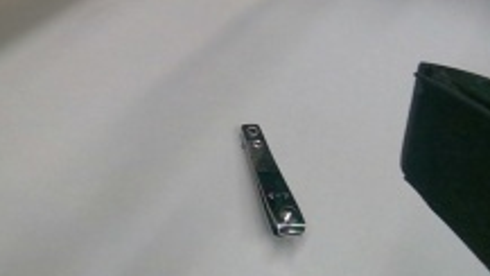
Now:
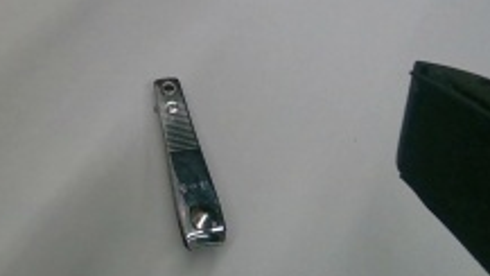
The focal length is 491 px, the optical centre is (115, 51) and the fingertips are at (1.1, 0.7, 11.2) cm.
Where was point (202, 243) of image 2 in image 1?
[287, 232]
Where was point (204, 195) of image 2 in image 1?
[287, 202]
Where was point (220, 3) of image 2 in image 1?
[283, 76]
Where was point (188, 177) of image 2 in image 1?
[273, 189]
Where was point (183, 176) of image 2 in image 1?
[269, 188]
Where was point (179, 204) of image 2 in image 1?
[267, 207]
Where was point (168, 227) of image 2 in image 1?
[259, 224]
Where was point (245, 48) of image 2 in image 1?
[305, 109]
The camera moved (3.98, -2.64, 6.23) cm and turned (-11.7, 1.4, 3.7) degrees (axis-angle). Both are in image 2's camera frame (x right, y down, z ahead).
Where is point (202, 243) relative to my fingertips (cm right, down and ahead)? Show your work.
Same point in image 1: (287, 232)
Lens distortion: small
With the camera's turn undone = (287, 232) rotated by (11.7, -1.4, -3.7) degrees = (273, 114)
Disparity in y = 114 − 243 = -129 px
Pixels from centre = 114 − 51 = 63 px
Depth = (focal length × move down − pixels from centre × move ahead) / disparity = (491 × (-2.64) − 63 × 6.23) / (-129) = (-1296.24 − 392.49) / (-129) = -1688.73 / (-129) = 13.1 cm
Right of the camera = (x − centre x) × depth / focal length = (202 − 115) × 13.1 / 491 = 2.3 cm
Down from the camera = (y − centre y) × depth / focal length = (243 − 51) × 13.1 / 491 = 5.1 cm
Offset = (right, down, depth) − fingertips = (2.3, 5.1, 13.1) − (1.1, 0.7, 11.2) = (1.2, 4.4, 1.9) cm
Would the fingertips close on that exact spot? no
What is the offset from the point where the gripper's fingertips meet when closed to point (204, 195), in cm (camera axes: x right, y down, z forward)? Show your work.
Same point in image 1: (287, 202)
Lens distortion: small
With the camera's turn undone = (287, 202) rotated by (11.7, -1.4, -3.7) degrees = (273, 86)
Disparity in y = 86 − 195 = -109 px
Pixels from centre = 86 − 51 = 35 px
Depth = (focal length × move down − pixels from centre × move ahead) / disparity = (491 × (-2.64) − 35 × 6.23) / (-109) = (-1296.24 − 218.05) / (-109) = -1514.29 / (-109) = 13.9 cm
Right of the camera = (x − centre x) × depth / focal length = (204 − 115) × 13.9 / 491 = 2.5 cm
Down from the camera = (y − centre y) × depth / focal length = (195 − 51) × 13.9 / 491 = 4.1 cm
Offset = (right, down, depth) − fingertips = (2.5, 4.1, 13.9) − (1.1, 0.7, 11.2) = (1.4, 3.4, 2.7) cm
Would the fingertips close on that exact spot? no
